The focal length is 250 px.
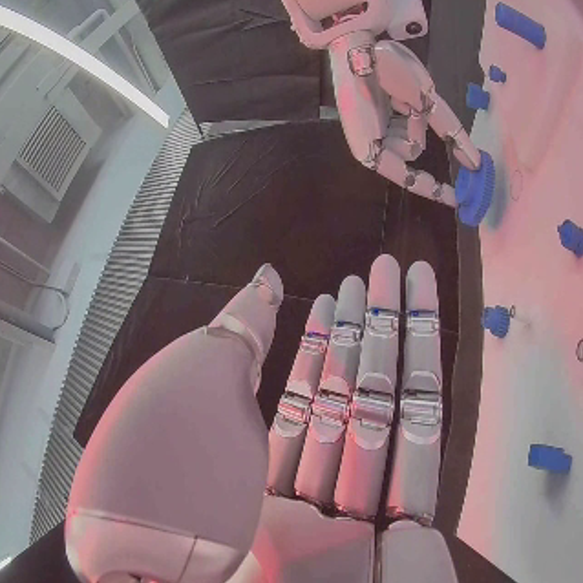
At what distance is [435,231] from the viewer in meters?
0.804

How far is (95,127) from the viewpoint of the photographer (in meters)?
1.789

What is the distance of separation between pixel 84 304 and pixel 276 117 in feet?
4.958

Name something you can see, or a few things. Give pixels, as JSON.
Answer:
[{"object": "blue toothed gear", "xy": [474, 189]}]

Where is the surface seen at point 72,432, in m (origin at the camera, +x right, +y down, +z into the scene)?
(-1.223, 0.590, 0.913)

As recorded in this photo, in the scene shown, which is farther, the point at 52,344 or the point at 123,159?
the point at 123,159

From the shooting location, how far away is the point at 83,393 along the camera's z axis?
1.005m

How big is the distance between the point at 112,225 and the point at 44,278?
0.993 m

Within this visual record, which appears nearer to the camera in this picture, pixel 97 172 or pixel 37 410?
pixel 37 410

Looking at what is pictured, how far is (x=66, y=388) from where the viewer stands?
1052mm

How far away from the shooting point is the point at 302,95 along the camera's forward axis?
1.140 metres

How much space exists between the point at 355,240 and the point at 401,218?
0.181m

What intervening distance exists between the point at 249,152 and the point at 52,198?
1.949 meters

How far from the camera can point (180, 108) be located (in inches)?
71.19

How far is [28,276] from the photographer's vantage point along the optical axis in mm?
1420

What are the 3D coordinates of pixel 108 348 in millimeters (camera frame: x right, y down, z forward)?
(-979, 211, 1070)

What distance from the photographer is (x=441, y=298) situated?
2.386ft
